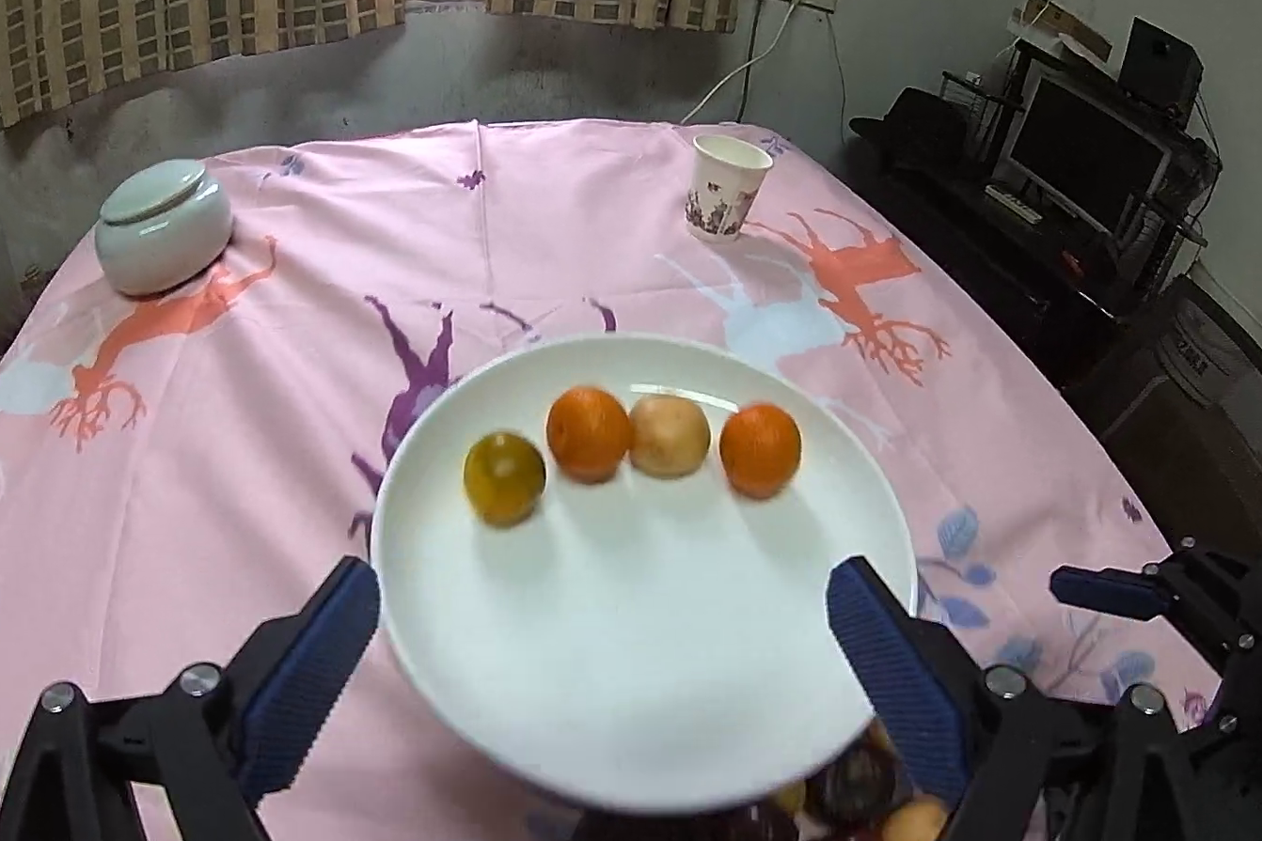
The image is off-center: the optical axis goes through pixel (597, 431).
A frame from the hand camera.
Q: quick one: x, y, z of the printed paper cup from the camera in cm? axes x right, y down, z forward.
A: [10.6, -17.7, 45.6]
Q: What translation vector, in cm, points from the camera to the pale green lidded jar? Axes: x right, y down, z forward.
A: [-35.3, -13.6, 35.6]
